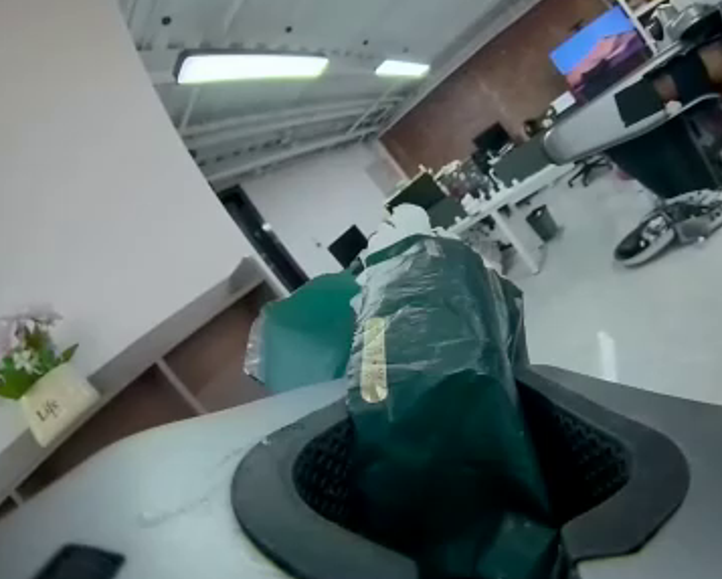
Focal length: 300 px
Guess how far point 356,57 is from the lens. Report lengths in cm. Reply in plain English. The distance between the lens and point 356,57 is 297.5 cm.
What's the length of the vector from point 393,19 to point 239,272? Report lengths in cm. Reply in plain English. A string stretched from point 393,19 to point 239,272 would measure 339.3 cm.
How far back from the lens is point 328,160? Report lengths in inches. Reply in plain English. Measured from the camera, point 328,160 is 190.8 in away.
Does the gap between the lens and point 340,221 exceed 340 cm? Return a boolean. true
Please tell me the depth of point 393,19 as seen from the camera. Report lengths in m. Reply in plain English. The distance from the camera to point 393,19 is 2.506 m.
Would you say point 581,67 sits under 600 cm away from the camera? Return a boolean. true
